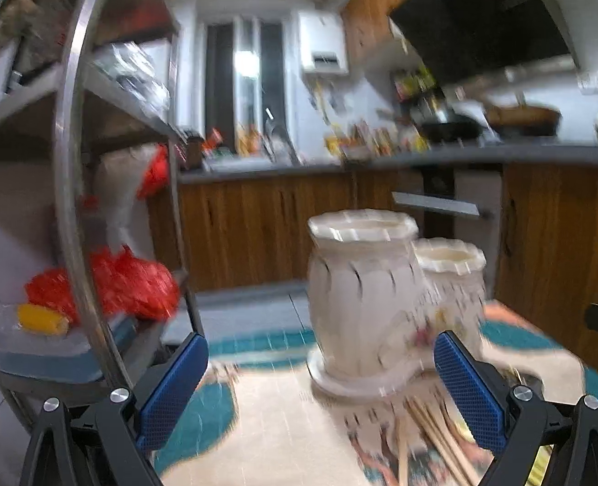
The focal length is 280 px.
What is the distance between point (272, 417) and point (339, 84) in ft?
7.429

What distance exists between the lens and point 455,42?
95.3 cm

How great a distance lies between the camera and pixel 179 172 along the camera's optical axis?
1.475 m

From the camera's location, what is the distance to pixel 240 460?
0.158 meters

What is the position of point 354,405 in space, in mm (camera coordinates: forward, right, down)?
(212, 46, 140)

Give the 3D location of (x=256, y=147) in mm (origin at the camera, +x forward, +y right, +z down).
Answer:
(2030, -324, -721)

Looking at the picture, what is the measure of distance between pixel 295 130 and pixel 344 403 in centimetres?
207.6

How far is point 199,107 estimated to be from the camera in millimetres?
1955

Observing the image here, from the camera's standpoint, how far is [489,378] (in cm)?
6.6

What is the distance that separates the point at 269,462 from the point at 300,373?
0.364ft

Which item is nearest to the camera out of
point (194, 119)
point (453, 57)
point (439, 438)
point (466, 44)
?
point (439, 438)

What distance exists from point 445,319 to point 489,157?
608 millimetres

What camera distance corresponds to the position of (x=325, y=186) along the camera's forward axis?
157.2 cm

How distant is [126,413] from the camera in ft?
0.187

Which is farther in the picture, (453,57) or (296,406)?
(453,57)

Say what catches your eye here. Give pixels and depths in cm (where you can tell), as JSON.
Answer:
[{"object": "grey countertop", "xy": [504, 154], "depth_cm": 53.1}, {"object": "black range hood", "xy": [481, 18]}]

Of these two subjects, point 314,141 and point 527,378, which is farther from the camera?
point 314,141

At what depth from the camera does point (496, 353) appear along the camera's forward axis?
241 mm
